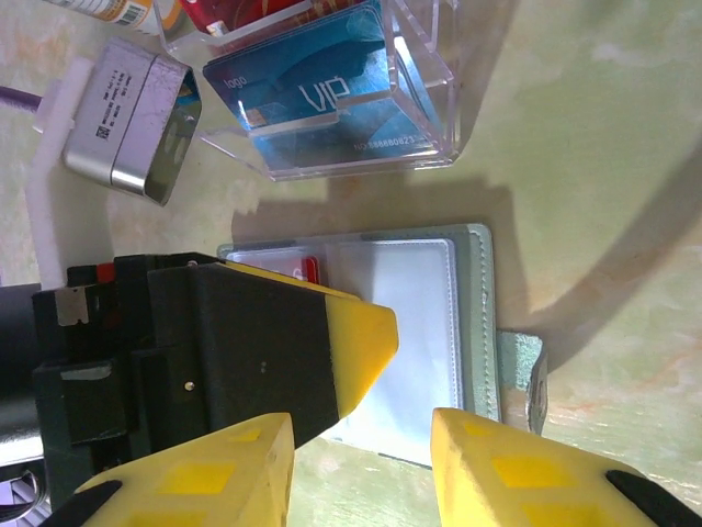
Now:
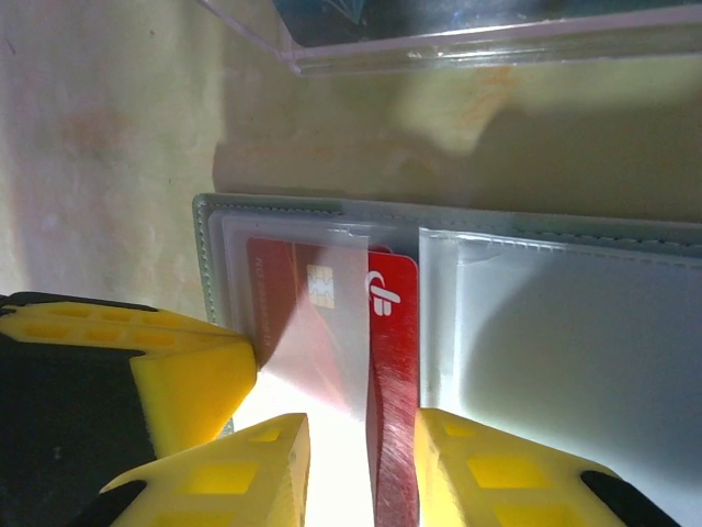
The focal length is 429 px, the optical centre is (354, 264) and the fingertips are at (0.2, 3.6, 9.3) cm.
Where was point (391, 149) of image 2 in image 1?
[314, 213]
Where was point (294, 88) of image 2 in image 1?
[271, 187]
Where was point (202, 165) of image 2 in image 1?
[224, 229]
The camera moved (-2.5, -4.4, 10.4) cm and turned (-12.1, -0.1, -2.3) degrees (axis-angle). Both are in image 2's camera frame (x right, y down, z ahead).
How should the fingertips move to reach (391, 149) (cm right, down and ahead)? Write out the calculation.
Match in image 1: (314, 213)
Lens distortion: small
With the camera's turn undone = (314, 213) rotated by (12.1, 0.1, 2.3) degrees = (317, 116)
Disparity in x = 317 - 391 = -74 px
Pixels from centre = 317 - 354 = -37 px
Depth = (focal length * move right - pixels from centre * move ahead) / disparity = (429 * (-2.5) - (-37) * 10.4) / (-74) = (-1072.5 - (-384.8)) / (-74) = -687.7 / (-74) = 9.3 cm
Right of the camera = (x - centre x) * depth / focal length = (391 - 354) * 9.3 / 429 = 0.8 cm
Down from the camera = (y - centre y) * depth / focal length = (149 - 264) * 9.3 / 429 = -2.5 cm
From the fingertips = (right, down, depth) - fingertips = (0.8, -2.5, 9.3) - (0.2, 3.6, 9.3) = (0.6, -6.1, 0.0) cm
Between the fingers? no
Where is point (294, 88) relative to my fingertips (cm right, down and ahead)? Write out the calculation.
Match in image 1: (271, 187)
Lens distortion: small, but the point shifts too little to triangulate reliably
Depth by eye ~ 10.9 cm
Right of the camera = (x - centre x) * depth / focal length = (294 - 354) * 10.9 / 429 = -1.5 cm
Down from the camera = (y - centre y) * depth / focal length = (88 - 264) * 10.9 / 429 = -4.5 cm
From the fingertips = (right, down, depth) - fingertips = (-1.5, -4.5, 10.9) - (0.2, 3.6, 9.3) = (-1.7, -8.1, 1.6) cm
Between the fingers? no
